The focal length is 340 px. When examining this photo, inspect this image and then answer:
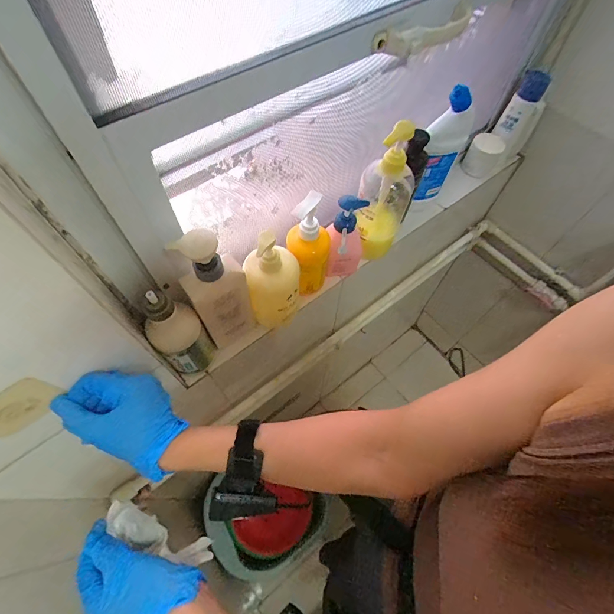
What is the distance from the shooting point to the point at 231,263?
463mm

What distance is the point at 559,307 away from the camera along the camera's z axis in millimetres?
1008

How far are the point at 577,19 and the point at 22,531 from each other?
1116mm

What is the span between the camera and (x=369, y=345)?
163.6 cm

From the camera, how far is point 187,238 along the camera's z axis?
1.276ft

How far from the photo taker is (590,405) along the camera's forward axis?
0.179 meters

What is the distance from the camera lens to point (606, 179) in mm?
846

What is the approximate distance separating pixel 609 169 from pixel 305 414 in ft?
4.232

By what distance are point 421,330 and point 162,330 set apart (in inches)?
55.13

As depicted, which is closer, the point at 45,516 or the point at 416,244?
the point at 45,516

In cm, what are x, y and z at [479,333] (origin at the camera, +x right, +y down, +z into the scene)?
(67.7, 10.3, 134.7)

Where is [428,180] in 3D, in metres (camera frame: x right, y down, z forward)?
(0.248, -0.257, 0.698)

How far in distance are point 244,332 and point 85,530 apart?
373 mm

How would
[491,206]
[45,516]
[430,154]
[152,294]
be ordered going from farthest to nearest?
[491,206] > [430,154] > [45,516] > [152,294]

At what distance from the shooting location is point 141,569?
33.1 cm

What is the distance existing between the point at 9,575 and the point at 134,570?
158 millimetres

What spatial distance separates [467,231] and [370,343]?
2.473 feet

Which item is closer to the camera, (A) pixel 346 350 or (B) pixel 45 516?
(B) pixel 45 516

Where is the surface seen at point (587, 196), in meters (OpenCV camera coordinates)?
(0.754, -0.298, 0.921)

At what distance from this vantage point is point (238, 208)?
1.504 feet

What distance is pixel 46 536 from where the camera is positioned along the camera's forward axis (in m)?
0.439

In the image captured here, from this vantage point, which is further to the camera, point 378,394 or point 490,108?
point 378,394

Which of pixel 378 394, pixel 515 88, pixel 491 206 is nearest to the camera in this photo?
pixel 515 88
